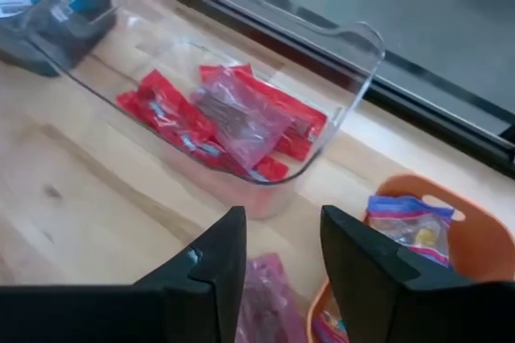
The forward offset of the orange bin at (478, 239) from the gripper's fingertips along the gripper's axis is 11cm.
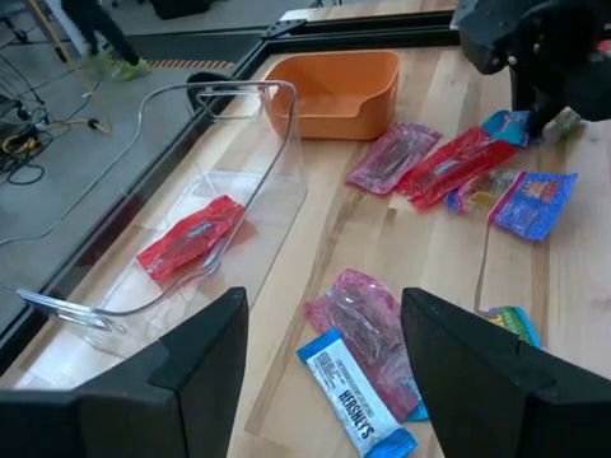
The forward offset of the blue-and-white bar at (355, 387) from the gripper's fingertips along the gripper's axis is 12cm.
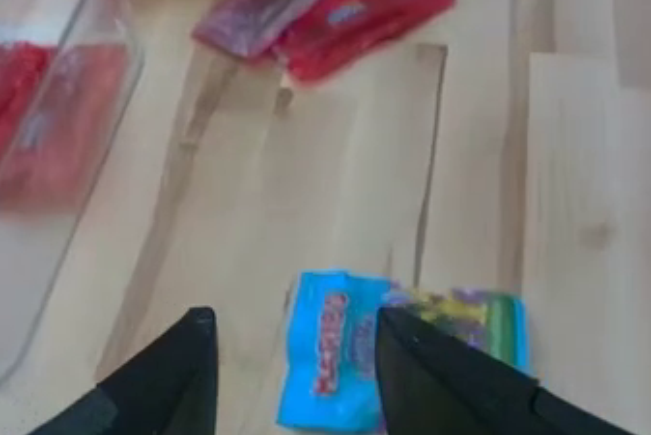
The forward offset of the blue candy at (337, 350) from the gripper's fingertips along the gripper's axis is 13cm.
